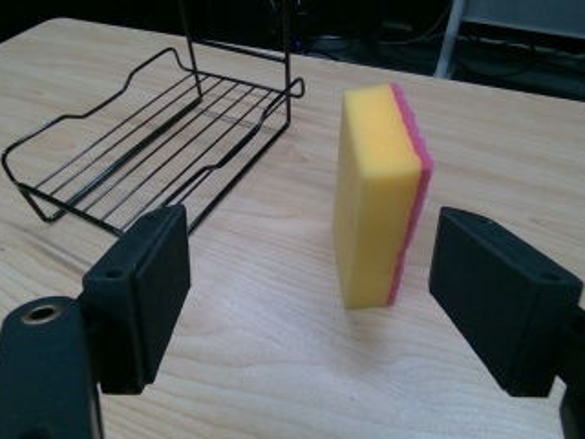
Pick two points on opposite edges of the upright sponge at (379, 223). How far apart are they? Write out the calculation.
True size ≈ 12.5 cm
Endpoints: (373, 306), (391, 84)
Size in pixels = √((391 − 373)² + (306 − 84)²) = 223 px
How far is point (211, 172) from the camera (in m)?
0.337
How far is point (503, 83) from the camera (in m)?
1.613
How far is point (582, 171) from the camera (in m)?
0.309
